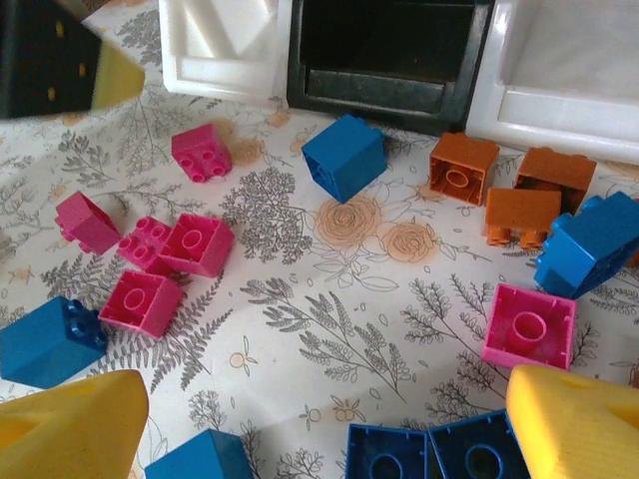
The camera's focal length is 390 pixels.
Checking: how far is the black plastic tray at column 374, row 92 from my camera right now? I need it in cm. About 24 centimetres.
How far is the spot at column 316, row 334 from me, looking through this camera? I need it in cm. About 21 centimetres.
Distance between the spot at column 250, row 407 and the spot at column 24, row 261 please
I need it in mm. About 222 millimetres.
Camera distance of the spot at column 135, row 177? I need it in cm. About 31 centimetres.
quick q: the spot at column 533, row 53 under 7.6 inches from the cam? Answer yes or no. No.
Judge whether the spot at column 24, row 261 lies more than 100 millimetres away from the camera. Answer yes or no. Yes.
